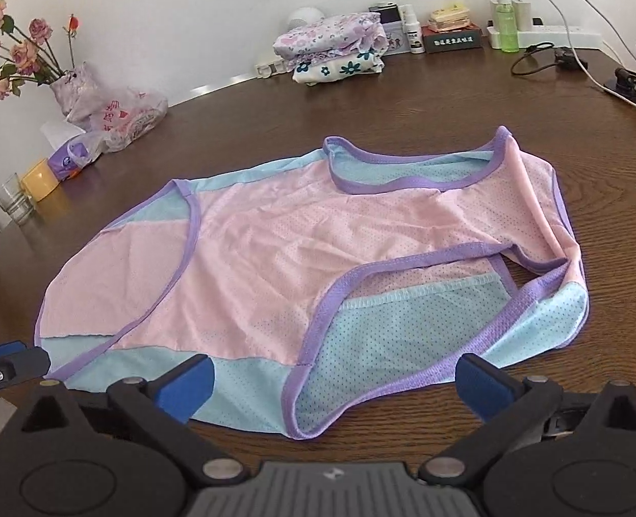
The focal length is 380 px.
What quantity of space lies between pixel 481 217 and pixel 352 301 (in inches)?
4.58

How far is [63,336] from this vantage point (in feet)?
1.08

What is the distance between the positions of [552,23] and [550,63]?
0.22 meters

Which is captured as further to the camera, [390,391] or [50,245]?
[50,245]

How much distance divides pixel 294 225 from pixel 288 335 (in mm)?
113

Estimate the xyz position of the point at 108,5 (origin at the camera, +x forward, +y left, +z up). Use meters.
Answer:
(0.722, 0.559, 0.661)

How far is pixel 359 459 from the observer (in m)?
0.17

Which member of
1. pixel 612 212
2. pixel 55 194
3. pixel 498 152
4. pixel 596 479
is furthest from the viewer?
pixel 55 194

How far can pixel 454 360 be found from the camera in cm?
19.1

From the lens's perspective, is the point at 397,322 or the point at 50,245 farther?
the point at 50,245

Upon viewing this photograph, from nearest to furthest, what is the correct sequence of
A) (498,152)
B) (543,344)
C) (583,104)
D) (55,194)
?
(543,344)
(498,152)
(583,104)
(55,194)

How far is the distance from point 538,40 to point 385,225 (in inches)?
20.84

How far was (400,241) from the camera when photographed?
0.883ft

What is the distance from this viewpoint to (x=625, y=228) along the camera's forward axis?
21.2 cm

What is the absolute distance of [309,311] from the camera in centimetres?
25.2

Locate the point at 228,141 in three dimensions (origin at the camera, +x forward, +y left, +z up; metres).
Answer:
(0.540, 0.134, 0.175)

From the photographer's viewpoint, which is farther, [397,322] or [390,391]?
[397,322]

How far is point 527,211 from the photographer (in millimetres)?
252

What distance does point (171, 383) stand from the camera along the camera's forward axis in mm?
98

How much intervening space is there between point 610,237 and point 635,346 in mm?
92

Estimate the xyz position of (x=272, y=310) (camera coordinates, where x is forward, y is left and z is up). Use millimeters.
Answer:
(263, 32, -36)

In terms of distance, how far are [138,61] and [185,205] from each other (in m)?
0.71

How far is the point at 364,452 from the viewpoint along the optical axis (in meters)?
0.18
